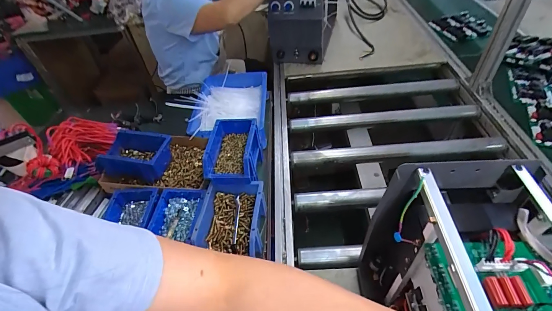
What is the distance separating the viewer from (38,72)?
6.187ft

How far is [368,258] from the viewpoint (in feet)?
1.800

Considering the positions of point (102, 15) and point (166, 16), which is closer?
point (166, 16)

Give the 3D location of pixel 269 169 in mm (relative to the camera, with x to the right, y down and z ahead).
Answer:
(-17, 38, 779)

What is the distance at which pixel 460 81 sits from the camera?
984mm

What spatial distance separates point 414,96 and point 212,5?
74.4cm

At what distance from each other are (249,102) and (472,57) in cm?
82.7

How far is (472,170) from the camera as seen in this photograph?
1.234 ft

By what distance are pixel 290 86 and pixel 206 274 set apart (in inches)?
38.44

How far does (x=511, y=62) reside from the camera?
3.257 ft

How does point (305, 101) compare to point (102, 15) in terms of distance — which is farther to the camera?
point (102, 15)

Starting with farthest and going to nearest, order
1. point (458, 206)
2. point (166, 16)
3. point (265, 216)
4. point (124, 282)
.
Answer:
point (166, 16) > point (265, 216) > point (458, 206) > point (124, 282)

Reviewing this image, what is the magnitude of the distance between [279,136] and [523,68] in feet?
2.695

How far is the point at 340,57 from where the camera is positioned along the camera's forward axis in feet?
3.553

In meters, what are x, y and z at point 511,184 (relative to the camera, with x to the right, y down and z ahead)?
(0.312, 0.038, 0.390)

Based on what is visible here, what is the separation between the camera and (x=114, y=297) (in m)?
0.206

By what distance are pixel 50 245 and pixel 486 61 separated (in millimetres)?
1072

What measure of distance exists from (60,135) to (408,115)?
1.024 meters

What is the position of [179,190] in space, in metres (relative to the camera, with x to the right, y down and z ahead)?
(-0.217, 0.078, 0.661)

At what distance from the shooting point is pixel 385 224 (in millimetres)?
499

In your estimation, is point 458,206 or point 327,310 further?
point 458,206

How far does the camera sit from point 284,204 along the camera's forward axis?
0.711 m

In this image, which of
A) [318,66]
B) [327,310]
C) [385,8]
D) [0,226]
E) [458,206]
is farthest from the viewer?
[385,8]
